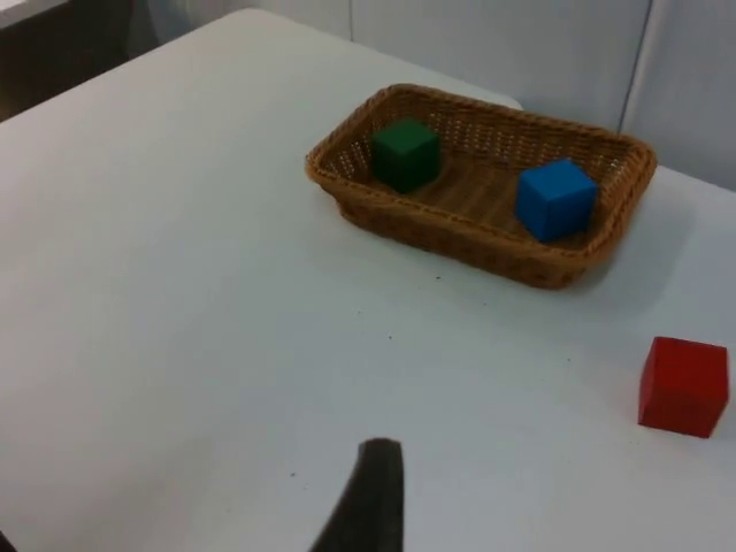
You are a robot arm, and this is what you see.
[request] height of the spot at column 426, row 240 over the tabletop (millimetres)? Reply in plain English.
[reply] The spot at column 426, row 240 is 21mm above the tabletop.
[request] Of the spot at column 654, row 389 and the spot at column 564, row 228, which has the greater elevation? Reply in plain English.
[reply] Of the spot at column 654, row 389 and the spot at column 564, row 228, the spot at column 654, row 389 is higher.
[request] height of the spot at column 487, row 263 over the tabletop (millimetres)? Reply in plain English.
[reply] The spot at column 487, row 263 is 15mm above the tabletop.
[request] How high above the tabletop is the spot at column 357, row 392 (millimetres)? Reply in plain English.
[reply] Relative to the tabletop, the height of the spot at column 357, row 392 is 0mm.
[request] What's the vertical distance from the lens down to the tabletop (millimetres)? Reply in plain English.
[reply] The lens's height over the tabletop is 446mm.
